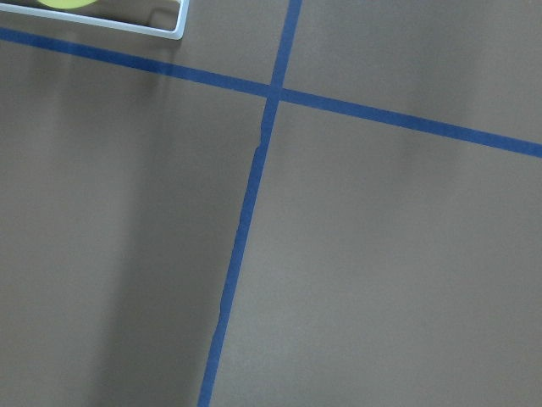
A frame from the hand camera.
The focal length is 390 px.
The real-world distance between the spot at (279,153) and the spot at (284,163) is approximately 8mm.
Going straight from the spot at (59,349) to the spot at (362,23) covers 368mm.
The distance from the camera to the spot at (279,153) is 314mm.
